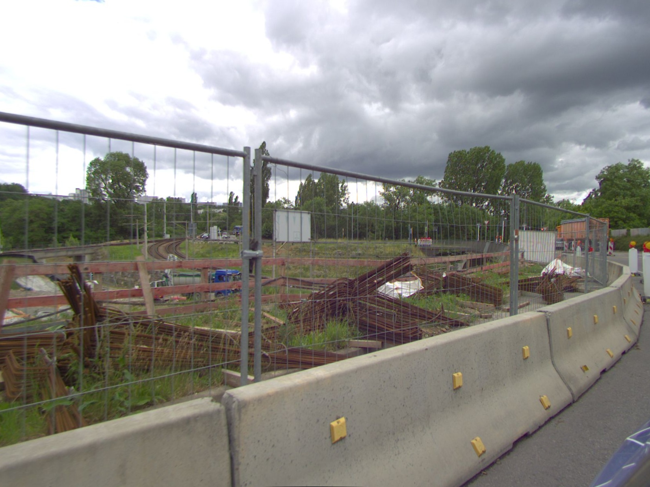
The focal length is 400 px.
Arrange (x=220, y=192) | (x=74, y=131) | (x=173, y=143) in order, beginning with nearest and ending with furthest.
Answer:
(x=74, y=131) → (x=173, y=143) → (x=220, y=192)

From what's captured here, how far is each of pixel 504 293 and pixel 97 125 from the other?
30.9 feet

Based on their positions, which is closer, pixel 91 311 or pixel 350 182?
pixel 350 182

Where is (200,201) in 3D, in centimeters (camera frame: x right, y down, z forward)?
(-69, -22, 223)

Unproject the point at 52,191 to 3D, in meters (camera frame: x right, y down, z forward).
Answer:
(-1.21, -0.22, 1.75)

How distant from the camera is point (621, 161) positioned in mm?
66855

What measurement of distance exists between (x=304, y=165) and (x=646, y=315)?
8.35 metres

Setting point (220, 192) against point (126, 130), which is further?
point (220, 192)

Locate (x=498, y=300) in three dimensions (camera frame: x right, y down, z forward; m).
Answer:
(4.04, 1.28, 9.52)

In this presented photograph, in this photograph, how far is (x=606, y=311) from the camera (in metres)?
5.59

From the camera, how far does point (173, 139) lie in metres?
2.09

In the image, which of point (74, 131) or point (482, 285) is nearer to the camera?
point (74, 131)

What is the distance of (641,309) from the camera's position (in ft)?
26.5

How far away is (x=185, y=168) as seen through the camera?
213 cm

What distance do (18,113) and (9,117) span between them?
0.04 meters

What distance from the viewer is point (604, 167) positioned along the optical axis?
71.4m

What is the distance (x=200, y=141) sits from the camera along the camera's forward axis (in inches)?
86.3

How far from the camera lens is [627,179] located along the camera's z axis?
6440 cm

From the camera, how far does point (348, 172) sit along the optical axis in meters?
3.00

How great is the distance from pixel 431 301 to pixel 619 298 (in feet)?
10.6

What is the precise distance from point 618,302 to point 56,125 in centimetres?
715

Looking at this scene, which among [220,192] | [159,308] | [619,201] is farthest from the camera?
[619,201]

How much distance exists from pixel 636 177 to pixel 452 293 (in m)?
73.0
